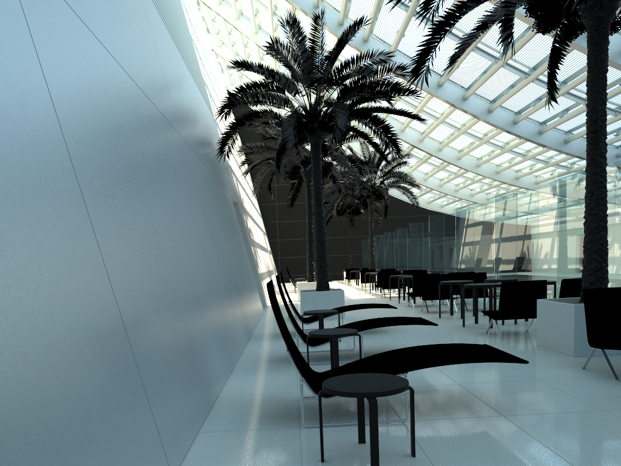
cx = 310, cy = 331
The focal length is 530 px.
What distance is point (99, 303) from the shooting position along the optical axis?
2855 mm

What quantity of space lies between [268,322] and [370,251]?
1464 centimetres

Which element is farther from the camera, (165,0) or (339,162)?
(339,162)

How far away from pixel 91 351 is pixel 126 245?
1254 millimetres

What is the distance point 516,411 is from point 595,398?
85 centimetres

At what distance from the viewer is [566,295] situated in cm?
815

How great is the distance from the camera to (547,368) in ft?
19.5

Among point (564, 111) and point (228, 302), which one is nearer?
point (228, 302)

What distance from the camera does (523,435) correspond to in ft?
12.4

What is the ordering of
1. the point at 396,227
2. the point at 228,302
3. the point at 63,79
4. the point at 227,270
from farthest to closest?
the point at 396,227
the point at 227,270
the point at 228,302
the point at 63,79

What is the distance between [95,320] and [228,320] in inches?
184

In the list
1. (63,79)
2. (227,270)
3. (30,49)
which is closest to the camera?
(30,49)

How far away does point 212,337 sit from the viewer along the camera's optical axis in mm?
5888

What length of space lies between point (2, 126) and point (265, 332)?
794cm

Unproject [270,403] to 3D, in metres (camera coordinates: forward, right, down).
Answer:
(4.97, -0.37, 0.67)

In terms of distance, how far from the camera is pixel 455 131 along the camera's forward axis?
72.2ft

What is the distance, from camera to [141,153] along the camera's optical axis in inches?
191

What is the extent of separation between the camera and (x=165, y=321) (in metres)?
4.11

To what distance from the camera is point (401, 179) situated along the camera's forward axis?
24262 millimetres

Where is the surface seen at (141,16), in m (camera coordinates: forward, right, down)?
(7.08, -2.26, -4.21)

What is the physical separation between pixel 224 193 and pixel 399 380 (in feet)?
32.2

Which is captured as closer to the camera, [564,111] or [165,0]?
[165,0]

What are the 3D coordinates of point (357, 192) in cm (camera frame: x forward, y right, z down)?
(2498, 222, -655)
